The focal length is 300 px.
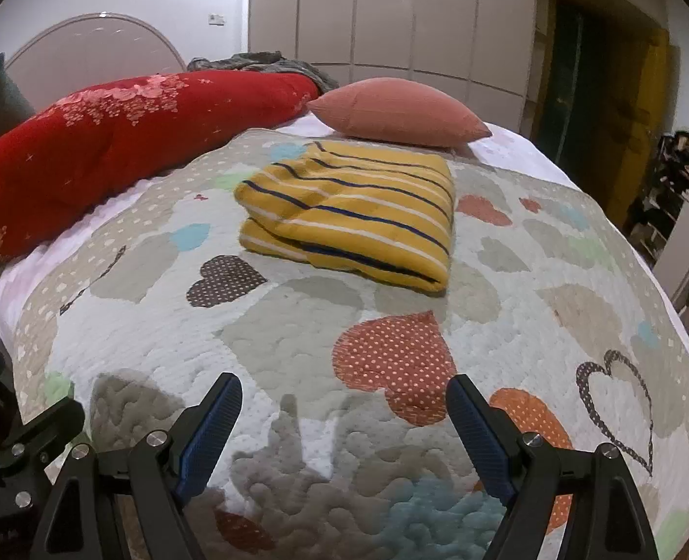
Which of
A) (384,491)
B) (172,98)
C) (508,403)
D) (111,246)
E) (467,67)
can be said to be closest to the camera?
(384,491)

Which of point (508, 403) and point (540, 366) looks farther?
point (540, 366)

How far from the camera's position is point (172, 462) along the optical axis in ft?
0.20

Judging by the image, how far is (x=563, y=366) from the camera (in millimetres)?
192

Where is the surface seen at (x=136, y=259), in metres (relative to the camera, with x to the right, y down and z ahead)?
(-0.230, -0.026, 0.275)

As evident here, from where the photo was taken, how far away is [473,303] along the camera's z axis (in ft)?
0.81

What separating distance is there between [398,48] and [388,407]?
225.9 cm

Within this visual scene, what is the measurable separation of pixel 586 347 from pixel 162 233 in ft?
1.57

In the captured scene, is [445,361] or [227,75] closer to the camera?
[445,361]

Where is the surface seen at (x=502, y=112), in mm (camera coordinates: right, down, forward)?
(1135, -1224, 1699)

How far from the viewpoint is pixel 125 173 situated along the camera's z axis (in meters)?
0.43

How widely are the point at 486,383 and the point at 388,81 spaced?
71.0 centimetres

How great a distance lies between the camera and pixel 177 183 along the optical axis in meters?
0.43

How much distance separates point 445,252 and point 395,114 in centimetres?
49.1

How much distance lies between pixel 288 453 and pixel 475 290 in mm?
210

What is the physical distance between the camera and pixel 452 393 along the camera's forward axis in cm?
10.8

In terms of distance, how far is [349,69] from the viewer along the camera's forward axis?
1807mm

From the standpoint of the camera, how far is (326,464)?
14.2 cm

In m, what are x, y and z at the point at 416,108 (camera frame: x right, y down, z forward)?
(0.161, -0.384, 0.578)

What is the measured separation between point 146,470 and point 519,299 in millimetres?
299

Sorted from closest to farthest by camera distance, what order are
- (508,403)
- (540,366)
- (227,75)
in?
1. (508,403)
2. (540,366)
3. (227,75)

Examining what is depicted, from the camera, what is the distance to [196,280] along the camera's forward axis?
25.3 cm

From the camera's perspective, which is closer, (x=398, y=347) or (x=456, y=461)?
(x=456, y=461)
